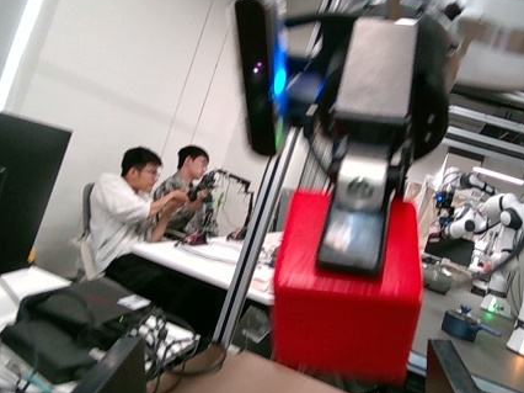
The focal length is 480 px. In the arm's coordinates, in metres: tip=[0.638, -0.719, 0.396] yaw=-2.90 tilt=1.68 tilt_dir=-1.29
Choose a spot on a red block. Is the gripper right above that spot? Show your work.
Red block: at (348, 285)
Where the gripper would land: below the image
Gap right in the image ≈ 0.019 m
Gap up in the image ≈ 0.044 m
Image right, in the arm's axes = (cos(yaw), sin(yaw)) = (cos(-2.90), sin(-2.90)) = (-0.971, -0.239)
Image up, in the arm's axes = (-sin(yaw), cos(yaw)) = (0.239, -0.971)
Move = gap right × image right + gap up × image up = 0.019 × (-0.971, -0.239) + 0.044 × (0.239, -0.971) = (-0.008, -0.047) m
New position = tip + move = (0.638, -0.719) + (-0.008, -0.047) = (0.630, -0.766) m
Length of the move = √((-0.008)² + (-0.047)²) = 0.048 m
Lined up (within 0.02 m)? 0.048 ≥ 0.02, so no
